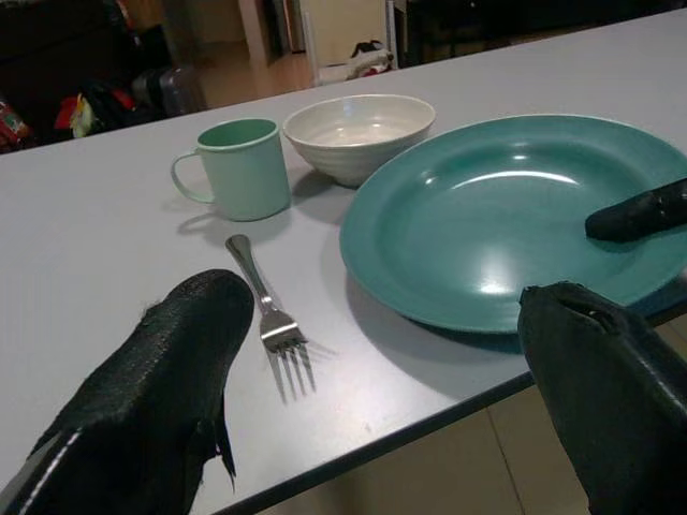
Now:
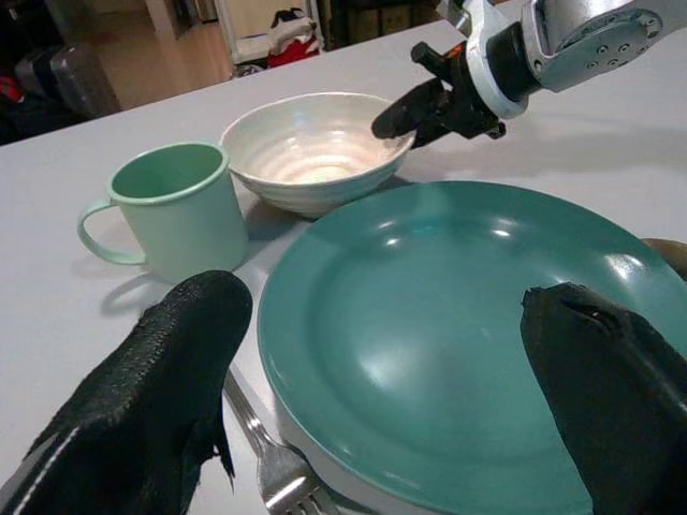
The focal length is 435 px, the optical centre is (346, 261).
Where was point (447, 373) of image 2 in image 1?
[419, 284]
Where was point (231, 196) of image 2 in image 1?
[279, 153]
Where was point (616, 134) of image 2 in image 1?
hidden
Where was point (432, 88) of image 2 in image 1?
moved
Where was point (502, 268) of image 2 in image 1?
[485, 223]
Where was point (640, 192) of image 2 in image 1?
hidden
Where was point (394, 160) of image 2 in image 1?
[409, 136]
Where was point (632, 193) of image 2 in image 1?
hidden
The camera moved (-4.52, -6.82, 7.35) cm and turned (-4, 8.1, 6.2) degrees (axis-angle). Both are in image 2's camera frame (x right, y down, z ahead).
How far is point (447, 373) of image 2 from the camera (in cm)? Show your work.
Same point in image 1: (419, 284)
Lens distortion: small
Without the rotation = (419, 284) rotated by (4, -8.1, -6.2) degrees = (357, 249)
Shift in y = 249 - 373 = -124 px
Pixels from centre = 249 - 261 = -12 px
Depth = (focal length × move down - pixels from centre × move ahead) / shift = (435 × (-6.82) - (-12) × 7.35) / (-124) = (-2966.7 - (-88.2)) / (-124) = -2878.5 / (-124) = 23.2 cm
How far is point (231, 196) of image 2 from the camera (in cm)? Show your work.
Same point in image 1: (279, 153)
Lens distortion: small
Without the rotation = (279, 153) rotated by (4, -8.1, -6.2) degrees = (198, 128)
Shift in y = 128 - 196 = -68 px
Pixels from centre = 128 - 261 = -133 px
Depth = (focal length × move down - pixels from centre × move ahead) / shift = (435 × (-6.82) - (-133) × 7.35) / (-68) = (-2966.7 - (-977.55)) / (-68) = -1989.15 / (-68) = 29.3 cm
